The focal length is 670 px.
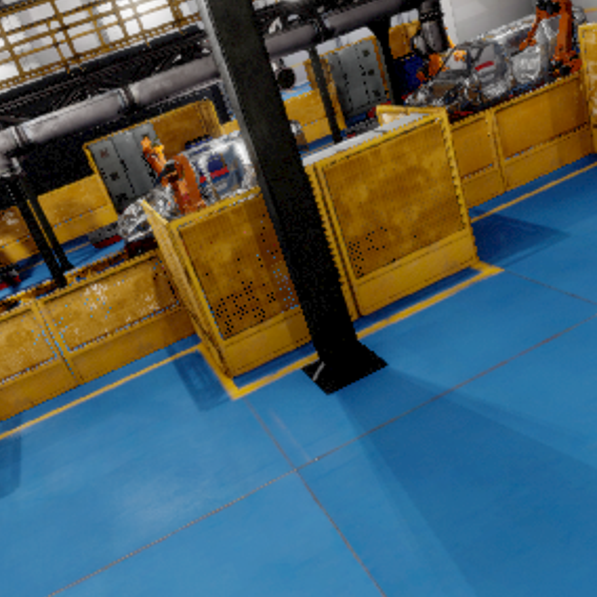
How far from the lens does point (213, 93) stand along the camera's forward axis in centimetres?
2710

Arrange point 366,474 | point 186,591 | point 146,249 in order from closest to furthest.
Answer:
1. point 186,591
2. point 366,474
3. point 146,249

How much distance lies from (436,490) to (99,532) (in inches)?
136

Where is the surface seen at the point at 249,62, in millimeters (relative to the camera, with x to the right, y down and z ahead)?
(-493, -2323, 6712)

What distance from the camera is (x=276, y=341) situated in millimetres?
9090

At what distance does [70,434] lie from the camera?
8.96 m

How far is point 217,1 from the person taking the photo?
6461mm

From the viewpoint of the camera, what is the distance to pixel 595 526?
5.03 metres

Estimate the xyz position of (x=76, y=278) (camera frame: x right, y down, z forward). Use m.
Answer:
(-5.32, -0.45, 16.02)

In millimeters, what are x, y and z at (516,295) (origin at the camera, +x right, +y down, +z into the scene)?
(2763, -25, 8623)

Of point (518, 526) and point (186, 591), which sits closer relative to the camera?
point (518, 526)

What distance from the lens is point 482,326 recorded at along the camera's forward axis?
8170 millimetres

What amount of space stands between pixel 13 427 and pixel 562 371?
7479mm

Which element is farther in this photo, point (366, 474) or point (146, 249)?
point (146, 249)

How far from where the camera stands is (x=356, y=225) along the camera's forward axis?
357 inches

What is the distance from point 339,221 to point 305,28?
19.3 ft

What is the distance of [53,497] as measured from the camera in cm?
768

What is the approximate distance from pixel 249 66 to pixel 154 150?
10613mm

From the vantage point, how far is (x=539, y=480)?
5.63m

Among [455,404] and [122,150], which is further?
[122,150]

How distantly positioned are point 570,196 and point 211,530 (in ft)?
26.3

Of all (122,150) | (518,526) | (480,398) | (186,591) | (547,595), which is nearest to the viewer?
(547,595)

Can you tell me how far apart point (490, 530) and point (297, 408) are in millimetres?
2977
